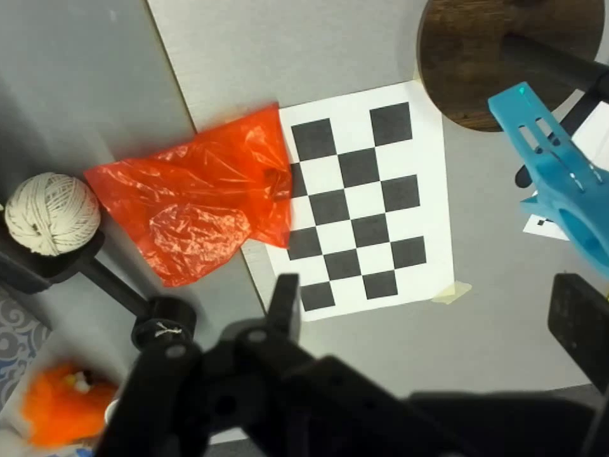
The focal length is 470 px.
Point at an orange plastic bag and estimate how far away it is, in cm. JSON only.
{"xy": [205, 197], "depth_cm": 48.1}
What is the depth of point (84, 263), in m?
0.462
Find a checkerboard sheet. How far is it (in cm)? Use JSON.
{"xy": [363, 209], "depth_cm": 52.2}
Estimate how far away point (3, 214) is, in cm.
46.8
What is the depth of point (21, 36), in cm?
41.4
